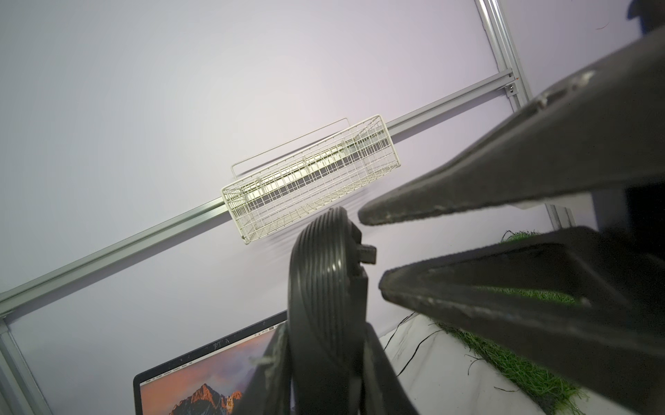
1. How far away from the viewer does the spot at pixel 145,263 sit in centimeters? No need to be exact.
47 cm
2. does the spot at pixel 81,109 exceed 80 cm in distance from the camera
Write 1 for yes and 0 for no.
0
3. How much farther than the spot at pixel 389,295 is the spot at pixel 204,297 from the camera in centimeters? No need to be exact.
40 cm
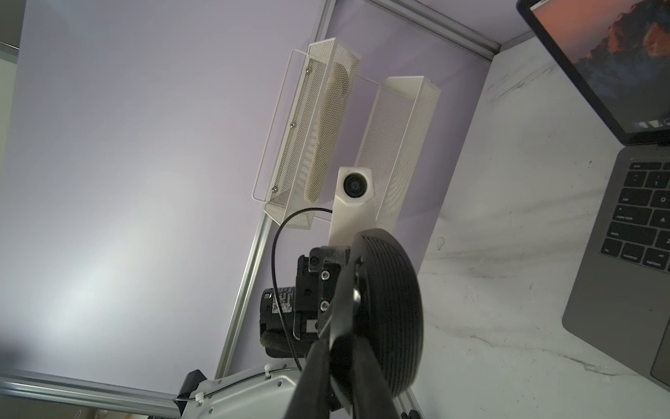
4. How far away from the viewer does the spot at pixel 137,26 sit in centimeters? No need to be exact.
54 cm
5. does the black oval mouse at 393,310 exceed 20 cm in distance from the camera
Write 1 for yes and 0 for no.
0
6. How much farther than the spot at pixel 344,328 is the spot at pixel 114,178 from the camera in centimeters? No need to be exact.
51 cm
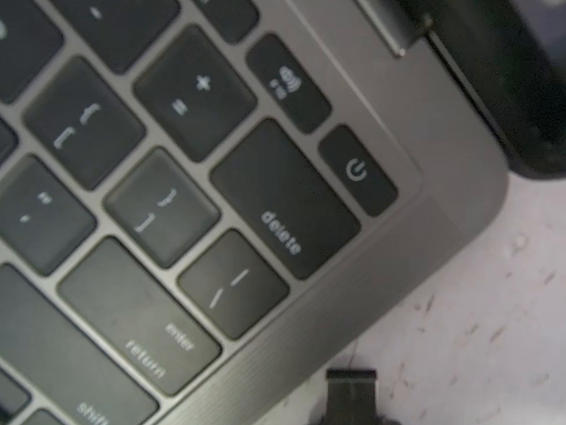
7. How far away from the viewer does the wireless mouse receiver at 350,401 sit in centimeters? No need to be exact.
9 cm
8. does the spot at pixel 172,269 exceed 20 cm in distance from the camera
Write 1 for yes and 0 for no.
0
